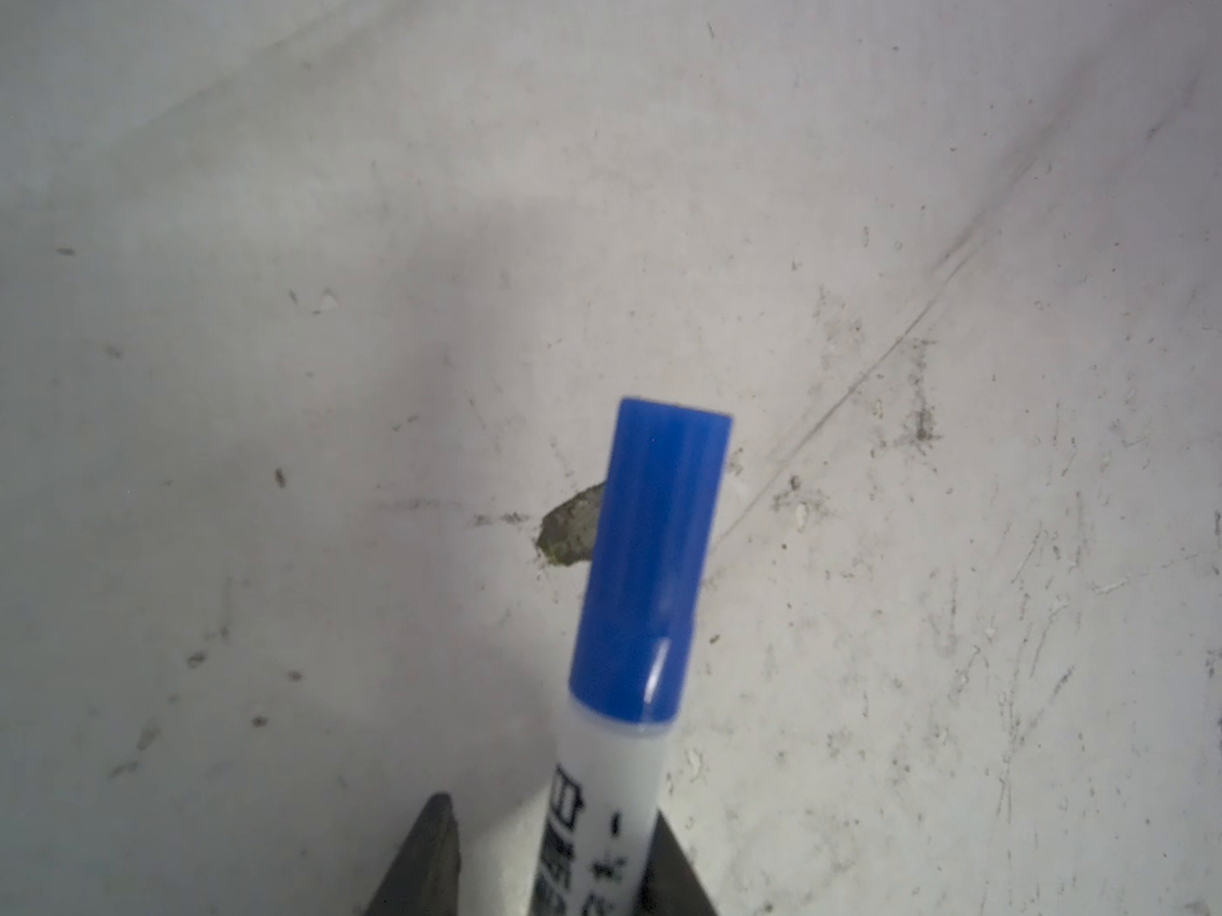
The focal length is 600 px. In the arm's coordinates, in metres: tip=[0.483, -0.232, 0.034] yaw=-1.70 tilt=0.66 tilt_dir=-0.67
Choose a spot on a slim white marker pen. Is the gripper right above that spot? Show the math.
Slim white marker pen: at (570, 906)
Where the gripper would land: (541, 837)
Offset right in the picture ≈ -0.003 m
Offset up in the picture ≈ 0.000 m
Picture right, in the arm's axes = (cos(yaw), sin(yaw)) = (cos(-1.70), sin(-1.70)) = (-0.129, -0.992)
Picture up, in the arm's axes = (-sin(yaw), cos(yaw)) = (0.992, -0.129)
Move = offset right * picture right + offset up * picture up = -0.003 * (-0.129, -0.992) + 0.000 * (0.992, -0.129) = (0.000, 0.003) m
New position = tip + move = (0.483, -0.232) + (0.000, 0.003) = (0.483, -0.229) m
Length of the move = sqrt(0.000^2 + 0.003^2) = 0.003 m
Lined up (within 0.02 m)? 0.003 < 0.02, so yes
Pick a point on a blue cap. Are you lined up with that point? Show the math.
Blue cap: at (635, 564)
Where the gripper would land: (541, 837)
Offset right in the picture ≈ 0.001 m
Offset up in the picture ≈ 0.041 m
Picture right, in the arm's axes = (cos(yaw), sin(yaw)) = (cos(-1.70), sin(-1.70)) = (-0.129, -0.992)
Picture up, in the arm's axes = (-sin(yaw), cos(yaw)) = (0.992, -0.129)
Move = offset right * picture right + offset up * picture up = 0.001 * (-0.129, -0.992) + 0.041 * (0.992, -0.129) = (0.041, -0.006) m
New position = tip + move = (0.483, -0.232) + (0.041, -0.006) = (0.524, -0.238) m
Length of the move = sqrt(0.041^2 + (-0.006)^2) = 0.041 m
Lined up (within 0.02 m)? 0.041 >= 0.02, so no
